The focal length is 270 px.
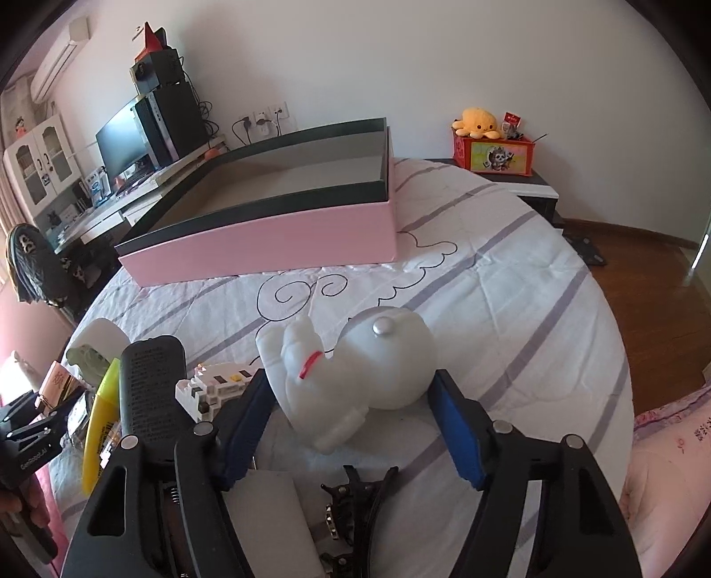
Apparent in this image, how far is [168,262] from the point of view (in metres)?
0.21

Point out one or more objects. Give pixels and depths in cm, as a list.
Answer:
- white block model [213,391]: 10.3 cm
- black remote [151,383]: 11.3 cm
- black hair clip [351,511]: 8.1 cm
- white charger [271,520]: 7.3 cm

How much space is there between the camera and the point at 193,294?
0.21 m

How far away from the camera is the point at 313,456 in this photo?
10.8 cm

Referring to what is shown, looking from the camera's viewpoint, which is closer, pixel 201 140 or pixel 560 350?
pixel 560 350

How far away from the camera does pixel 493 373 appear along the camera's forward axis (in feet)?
0.38

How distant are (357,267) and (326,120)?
3.894 ft

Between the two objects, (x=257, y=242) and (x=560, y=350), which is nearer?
(x=560, y=350)

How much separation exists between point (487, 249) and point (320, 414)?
0.16 metres

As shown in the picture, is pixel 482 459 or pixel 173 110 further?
pixel 173 110

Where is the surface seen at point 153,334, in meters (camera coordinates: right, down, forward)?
(-0.164, 0.025, 0.185)

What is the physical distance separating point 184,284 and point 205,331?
8.0cm

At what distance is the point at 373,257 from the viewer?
0.18 m

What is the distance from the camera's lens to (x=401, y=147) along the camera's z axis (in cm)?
111.1

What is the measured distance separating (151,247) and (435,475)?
270mm

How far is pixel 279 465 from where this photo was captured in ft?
0.35

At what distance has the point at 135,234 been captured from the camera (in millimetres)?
231

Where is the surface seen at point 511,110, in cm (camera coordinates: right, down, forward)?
(73.4, -88.4, 85.0)
